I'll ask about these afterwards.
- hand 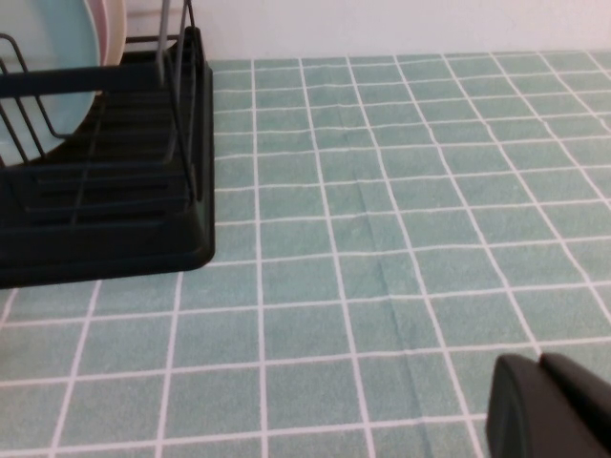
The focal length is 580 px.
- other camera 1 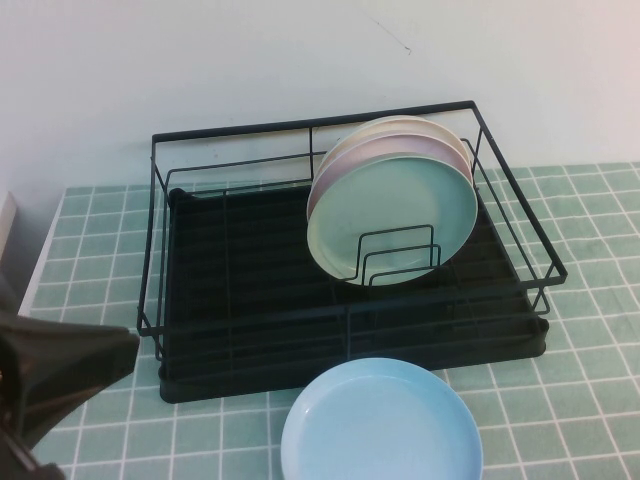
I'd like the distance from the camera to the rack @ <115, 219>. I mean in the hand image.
Roughly 15 inches.
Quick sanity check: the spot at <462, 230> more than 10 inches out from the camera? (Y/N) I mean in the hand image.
Y
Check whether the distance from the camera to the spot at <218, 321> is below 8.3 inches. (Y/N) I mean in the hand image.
N
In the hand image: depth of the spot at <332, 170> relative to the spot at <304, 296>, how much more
The spot at <332, 170> sits 4 inches further back.
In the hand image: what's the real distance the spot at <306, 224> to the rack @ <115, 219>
Looks like 5 inches.
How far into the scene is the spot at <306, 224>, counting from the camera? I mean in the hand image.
Close to 16 inches.
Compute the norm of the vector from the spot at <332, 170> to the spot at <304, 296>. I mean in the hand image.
About 5 inches, straight-line.
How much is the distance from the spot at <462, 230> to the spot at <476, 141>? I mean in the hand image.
My estimate is 5 inches.
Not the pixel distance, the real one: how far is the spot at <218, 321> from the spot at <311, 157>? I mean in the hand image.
roughly 7 inches
